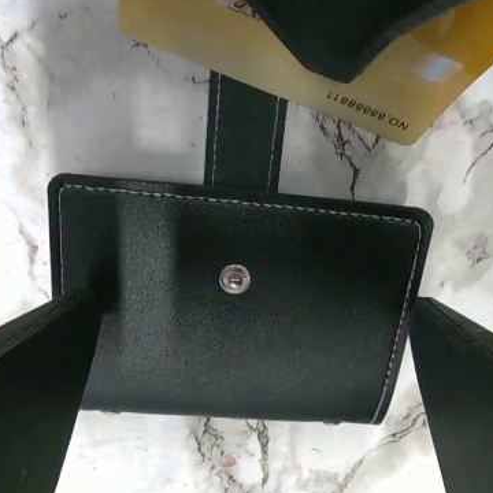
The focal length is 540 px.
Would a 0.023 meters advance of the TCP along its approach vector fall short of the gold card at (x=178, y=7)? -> Yes
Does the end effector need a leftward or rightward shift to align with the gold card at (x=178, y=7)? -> Left
